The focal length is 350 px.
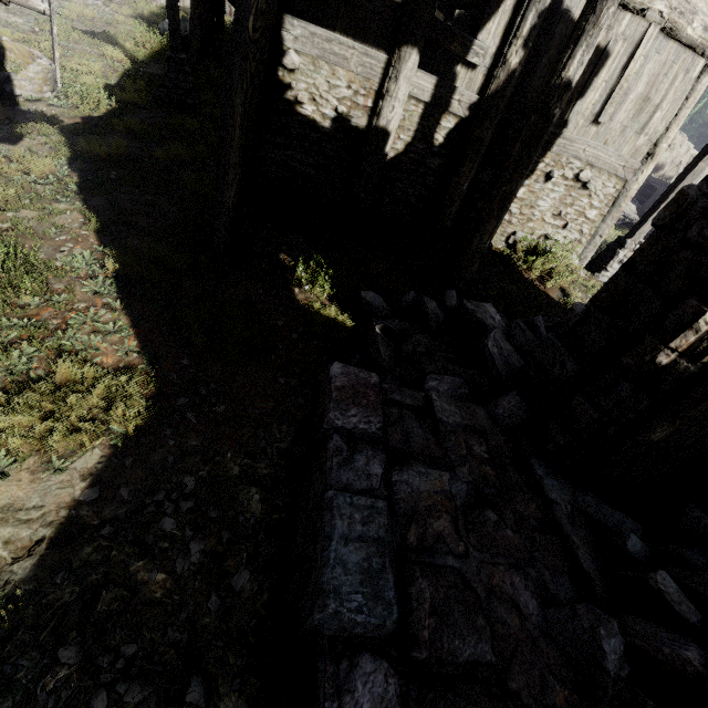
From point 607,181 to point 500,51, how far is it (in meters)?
4.54

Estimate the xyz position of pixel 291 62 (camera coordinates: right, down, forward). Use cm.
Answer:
(-111, -517, 628)

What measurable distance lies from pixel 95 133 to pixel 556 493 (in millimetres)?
11438

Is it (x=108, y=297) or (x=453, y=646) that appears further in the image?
(x=108, y=297)

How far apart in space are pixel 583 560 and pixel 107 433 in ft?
14.4

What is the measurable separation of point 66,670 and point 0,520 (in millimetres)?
1288

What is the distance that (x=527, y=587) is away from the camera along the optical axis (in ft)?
8.70

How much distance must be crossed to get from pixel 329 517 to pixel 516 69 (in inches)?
336

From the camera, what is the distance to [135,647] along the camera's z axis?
251 cm

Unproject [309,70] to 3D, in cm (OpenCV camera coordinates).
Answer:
(-82, -519, 647)

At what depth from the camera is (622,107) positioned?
7.90m

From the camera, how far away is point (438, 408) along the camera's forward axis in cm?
382

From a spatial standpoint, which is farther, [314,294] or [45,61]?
[45,61]

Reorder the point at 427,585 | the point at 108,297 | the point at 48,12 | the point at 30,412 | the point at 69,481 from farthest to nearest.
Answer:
the point at 48,12 → the point at 108,297 → the point at 30,412 → the point at 69,481 → the point at 427,585

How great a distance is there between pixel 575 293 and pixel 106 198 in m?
10.6

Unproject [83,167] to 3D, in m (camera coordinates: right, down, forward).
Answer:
(-5.37, -3.70, 7.02)

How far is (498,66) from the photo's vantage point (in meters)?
6.84

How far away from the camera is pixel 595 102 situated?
7.73 metres

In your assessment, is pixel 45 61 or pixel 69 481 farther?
pixel 45 61

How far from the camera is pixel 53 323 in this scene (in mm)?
4305

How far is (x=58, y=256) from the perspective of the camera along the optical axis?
203 inches

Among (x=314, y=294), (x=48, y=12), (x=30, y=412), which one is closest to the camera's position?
(x=30, y=412)

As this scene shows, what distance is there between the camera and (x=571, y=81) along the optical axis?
539 cm
